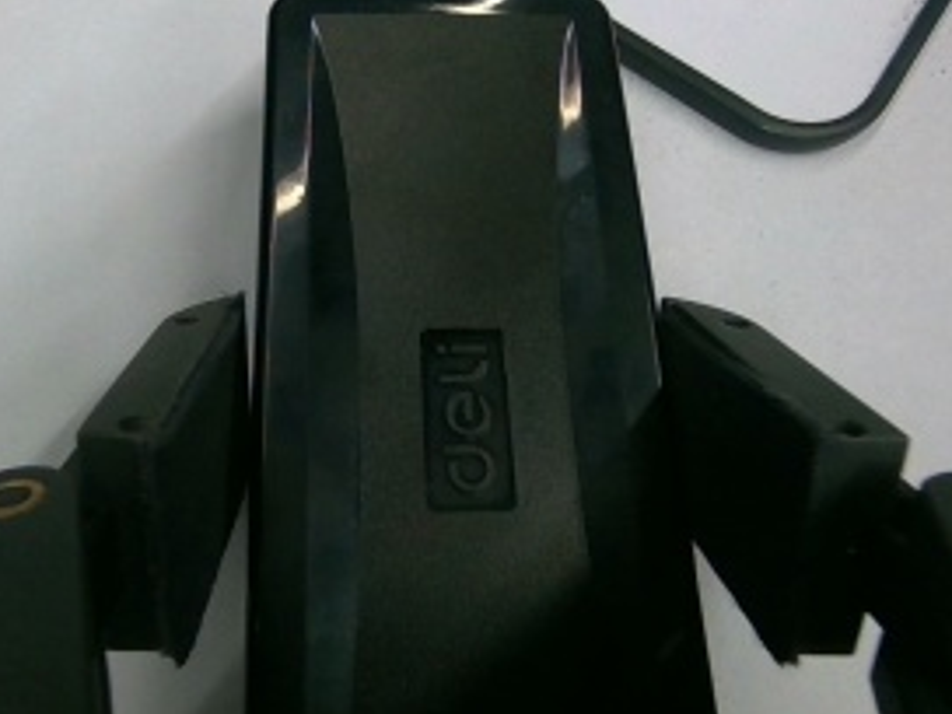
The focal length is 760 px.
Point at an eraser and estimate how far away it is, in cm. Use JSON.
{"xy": [449, 358], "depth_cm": 8.2}
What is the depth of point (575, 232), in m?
0.088
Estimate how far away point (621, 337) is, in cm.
8.4
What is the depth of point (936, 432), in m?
0.122
